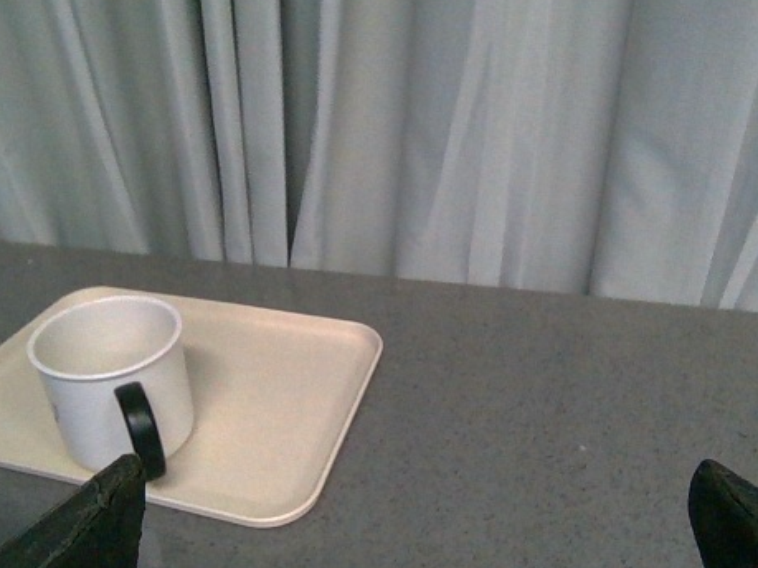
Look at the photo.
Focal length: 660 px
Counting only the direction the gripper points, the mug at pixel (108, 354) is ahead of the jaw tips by 317 mm.
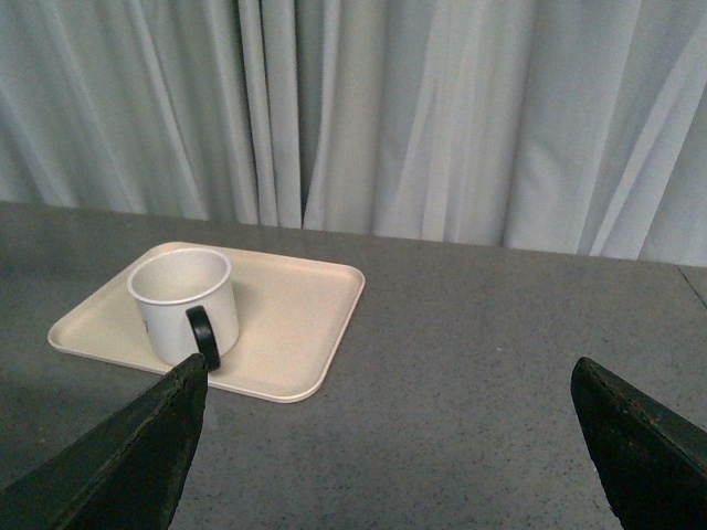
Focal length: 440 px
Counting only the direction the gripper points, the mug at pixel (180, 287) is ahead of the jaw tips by 314 mm.
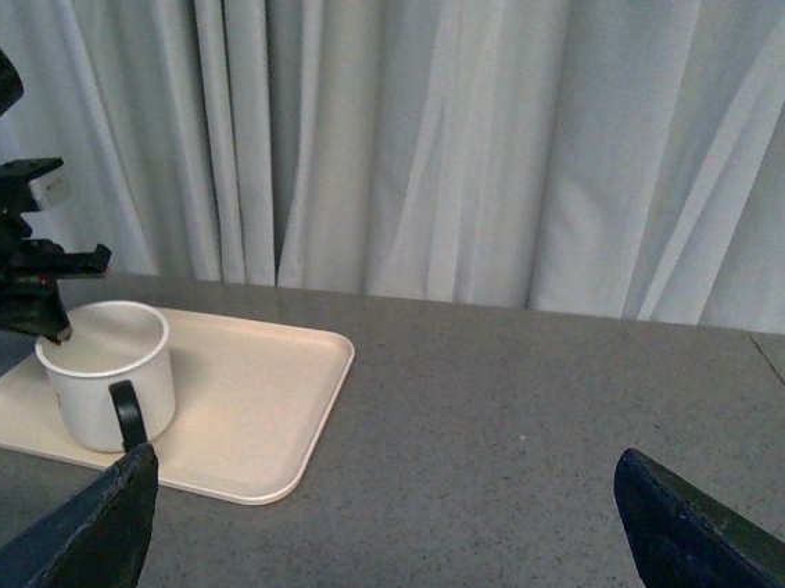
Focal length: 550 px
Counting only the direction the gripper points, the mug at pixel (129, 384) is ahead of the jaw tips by 244 mm.
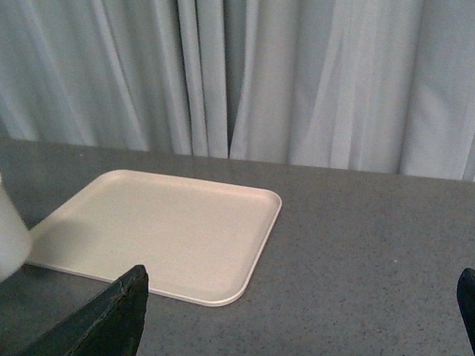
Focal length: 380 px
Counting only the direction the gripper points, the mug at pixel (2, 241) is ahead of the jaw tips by 188 mm.
